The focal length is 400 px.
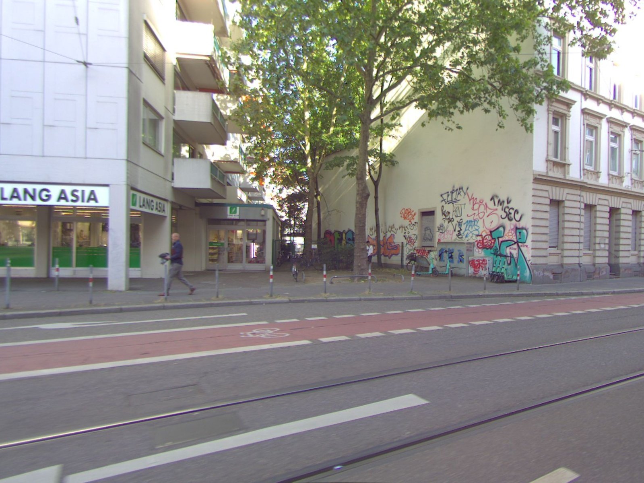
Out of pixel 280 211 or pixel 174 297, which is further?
pixel 280 211

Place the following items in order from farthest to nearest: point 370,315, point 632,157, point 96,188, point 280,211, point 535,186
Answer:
point 280,211 → point 632,157 → point 535,186 → point 96,188 → point 370,315

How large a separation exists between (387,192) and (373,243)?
11.3 feet

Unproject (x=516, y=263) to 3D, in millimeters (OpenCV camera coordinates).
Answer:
(7253, 791, 14399)

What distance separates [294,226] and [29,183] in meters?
24.8

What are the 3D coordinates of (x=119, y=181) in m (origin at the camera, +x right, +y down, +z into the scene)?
(-6.25, -1.78, 12.68)

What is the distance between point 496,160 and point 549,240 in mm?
4202

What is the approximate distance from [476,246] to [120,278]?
48.8 feet

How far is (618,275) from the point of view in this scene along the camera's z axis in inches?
744

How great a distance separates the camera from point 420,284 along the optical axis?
14.6m

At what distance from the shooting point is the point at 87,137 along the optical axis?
12.6 m

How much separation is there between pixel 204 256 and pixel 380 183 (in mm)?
11665

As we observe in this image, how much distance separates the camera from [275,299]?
1141cm

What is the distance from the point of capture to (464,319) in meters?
8.01

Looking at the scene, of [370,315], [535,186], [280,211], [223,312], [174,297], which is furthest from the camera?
[280,211]

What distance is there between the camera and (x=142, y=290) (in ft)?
40.5

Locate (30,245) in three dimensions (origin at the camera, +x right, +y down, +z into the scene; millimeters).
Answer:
(-11713, 158, 16693)

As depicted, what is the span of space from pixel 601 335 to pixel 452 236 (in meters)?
13.6

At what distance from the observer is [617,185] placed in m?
19.6

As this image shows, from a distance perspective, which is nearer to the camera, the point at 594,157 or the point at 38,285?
the point at 38,285

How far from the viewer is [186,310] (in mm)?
9549

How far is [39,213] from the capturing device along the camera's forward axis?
54.2ft

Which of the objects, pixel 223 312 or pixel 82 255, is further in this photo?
pixel 82 255
